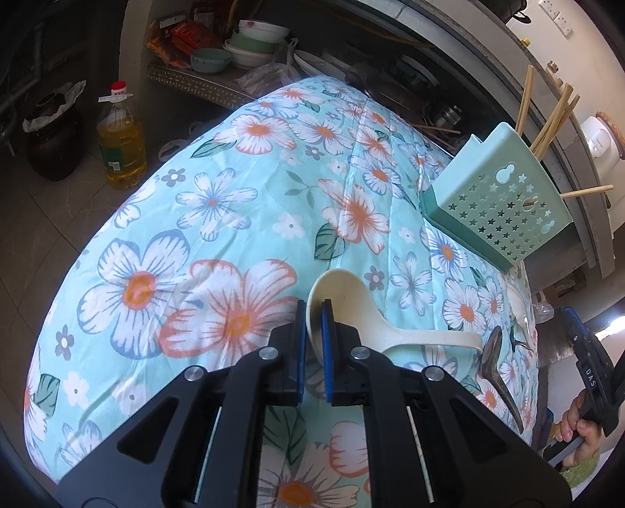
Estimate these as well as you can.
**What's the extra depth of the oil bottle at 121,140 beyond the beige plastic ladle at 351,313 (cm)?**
The gap is 32.1 cm.

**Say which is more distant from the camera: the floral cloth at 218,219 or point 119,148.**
Point 119,148 is more distant.

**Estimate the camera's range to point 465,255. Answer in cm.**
Maybe 22.6 cm.

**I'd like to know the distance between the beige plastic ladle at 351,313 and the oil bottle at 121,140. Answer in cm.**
Approximately 72.3 cm.

